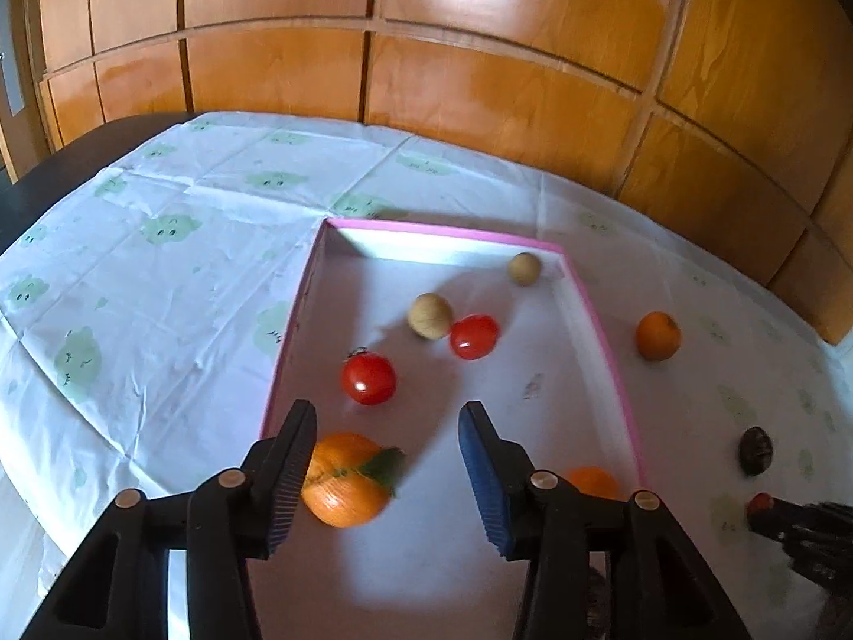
### How about the pale round fruit located at x=429, y=315, does it exceed 60 millimeters across?
A) No
B) Yes
A

### Can you tell me whether the green leaf or the pale round fruit located at x=429, y=315 is closer to the camera?
A) the green leaf
B) the pale round fruit
A

### Straight-line distance, the pale round fruit located at x=429, y=315 to the green leaf located at x=387, y=467?
A) 31 millimeters
B) 55 millimeters
C) 175 millimeters
D) 98 millimeters
D

